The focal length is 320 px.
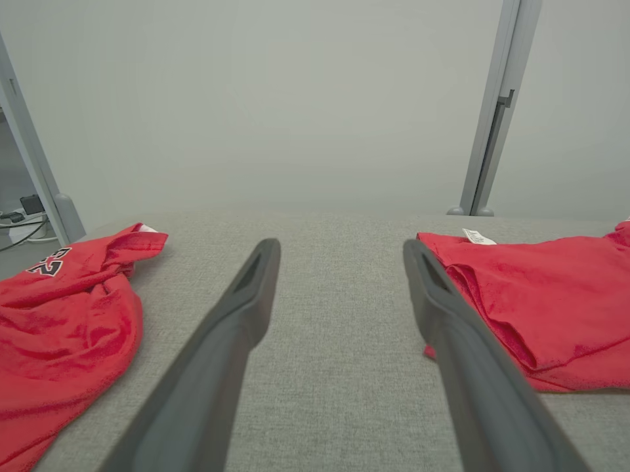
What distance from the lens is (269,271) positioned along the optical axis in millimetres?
90

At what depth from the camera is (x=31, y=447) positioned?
195mm

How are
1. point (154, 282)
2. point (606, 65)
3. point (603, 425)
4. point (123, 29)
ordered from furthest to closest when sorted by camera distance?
1. point (123, 29)
2. point (606, 65)
3. point (154, 282)
4. point (603, 425)

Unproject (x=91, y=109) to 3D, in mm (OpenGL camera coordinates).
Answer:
(-490, 279, -739)

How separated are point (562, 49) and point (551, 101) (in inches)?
3.73

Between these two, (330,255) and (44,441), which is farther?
(330,255)

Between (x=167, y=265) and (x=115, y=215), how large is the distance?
65.7cm

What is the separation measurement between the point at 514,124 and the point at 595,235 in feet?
1.141

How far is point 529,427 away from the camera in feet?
0.166

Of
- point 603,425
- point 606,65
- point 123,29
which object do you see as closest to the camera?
point 603,425

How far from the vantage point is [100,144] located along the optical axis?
78.4 cm

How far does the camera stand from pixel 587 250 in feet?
0.982

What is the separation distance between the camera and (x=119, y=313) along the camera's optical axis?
258mm

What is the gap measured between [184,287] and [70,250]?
0.387ft

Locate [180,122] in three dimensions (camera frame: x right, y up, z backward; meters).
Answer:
(-0.293, 0.248, -0.727)

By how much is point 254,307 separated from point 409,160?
676 mm

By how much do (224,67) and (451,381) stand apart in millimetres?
723

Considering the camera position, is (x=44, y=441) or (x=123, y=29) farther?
(x=123, y=29)

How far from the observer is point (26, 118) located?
0.782 meters

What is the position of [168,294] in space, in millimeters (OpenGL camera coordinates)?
(-136, -54, -316)

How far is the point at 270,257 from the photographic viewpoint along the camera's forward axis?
0.301ft

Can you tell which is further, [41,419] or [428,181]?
[428,181]

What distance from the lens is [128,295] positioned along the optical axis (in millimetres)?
272
